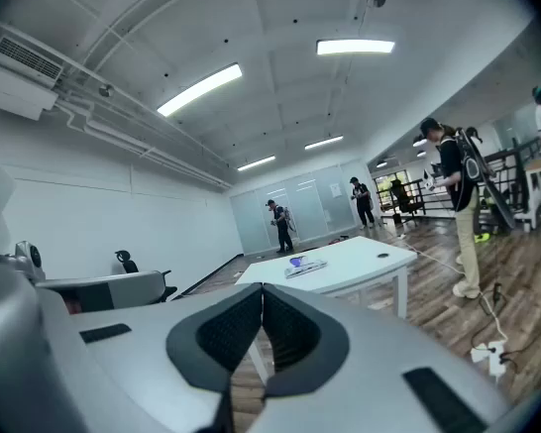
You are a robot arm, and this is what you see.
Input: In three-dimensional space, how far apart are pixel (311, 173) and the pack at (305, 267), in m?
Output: about 4.89 meters
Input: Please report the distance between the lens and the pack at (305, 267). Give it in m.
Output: about 0.74 meters
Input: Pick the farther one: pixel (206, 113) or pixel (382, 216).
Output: pixel (382, 216)
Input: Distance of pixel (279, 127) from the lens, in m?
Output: about 4.11 meters
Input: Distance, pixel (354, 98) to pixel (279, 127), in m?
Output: about 2.31 meters
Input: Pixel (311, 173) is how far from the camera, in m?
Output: about 5.11 meters
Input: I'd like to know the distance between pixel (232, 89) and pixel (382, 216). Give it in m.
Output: about 5.98 meters
